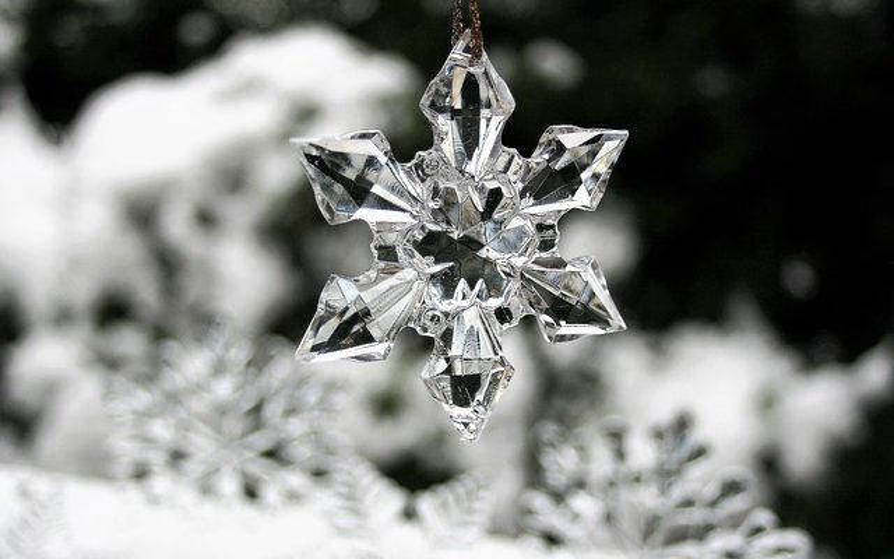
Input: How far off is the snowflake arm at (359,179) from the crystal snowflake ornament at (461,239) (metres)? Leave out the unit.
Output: 0.030
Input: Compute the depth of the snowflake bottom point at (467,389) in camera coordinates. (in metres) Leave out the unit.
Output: 0.403
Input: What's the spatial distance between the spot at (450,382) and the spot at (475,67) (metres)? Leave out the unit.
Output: 0.080
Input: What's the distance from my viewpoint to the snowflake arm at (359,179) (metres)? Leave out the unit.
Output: 0.397
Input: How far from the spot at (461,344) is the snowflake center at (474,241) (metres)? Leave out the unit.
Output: 0.027
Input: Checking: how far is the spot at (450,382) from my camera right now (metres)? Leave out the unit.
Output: 0.403
